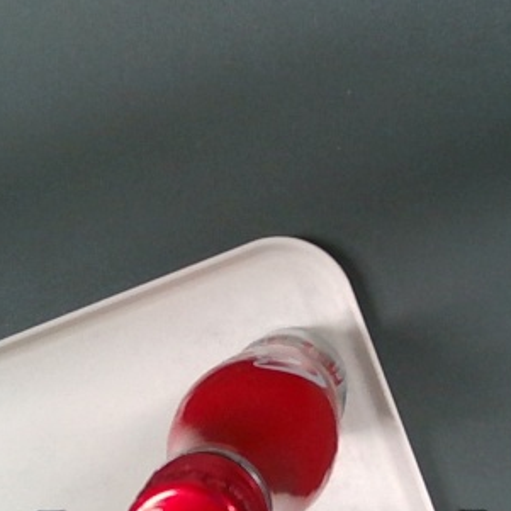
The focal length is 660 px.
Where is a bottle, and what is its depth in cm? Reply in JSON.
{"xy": [252, 435], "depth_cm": 17.9}
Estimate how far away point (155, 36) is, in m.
0.306
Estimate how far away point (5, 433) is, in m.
0.317
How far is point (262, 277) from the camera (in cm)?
30.4
